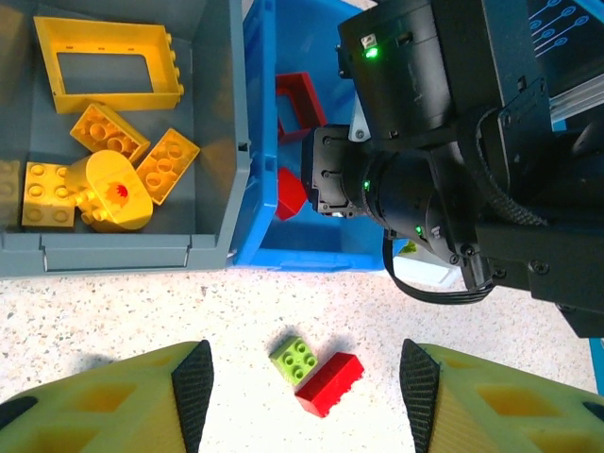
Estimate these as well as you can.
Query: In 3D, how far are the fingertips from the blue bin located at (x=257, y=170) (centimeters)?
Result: 18.9cm
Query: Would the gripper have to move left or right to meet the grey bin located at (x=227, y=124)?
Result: left
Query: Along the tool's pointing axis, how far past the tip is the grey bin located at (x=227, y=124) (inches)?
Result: 7.9in
